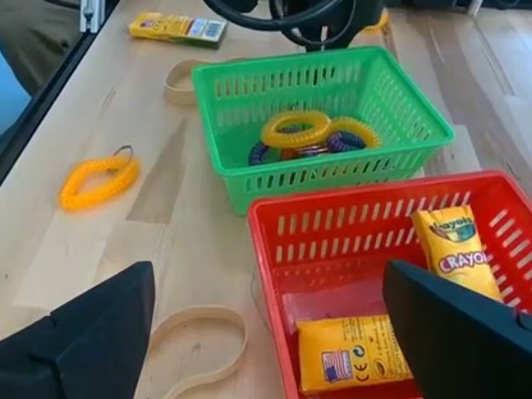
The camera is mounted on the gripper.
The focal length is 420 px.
**Question:** Which side edge, right or left, could the packet near (444, 225) reach only after the longer sideways trip?
**Answer:** left

**Question:** Would the packet near (444, 225) be left of centre in a horizontally flipped copy of this image?
**Answer:** yes

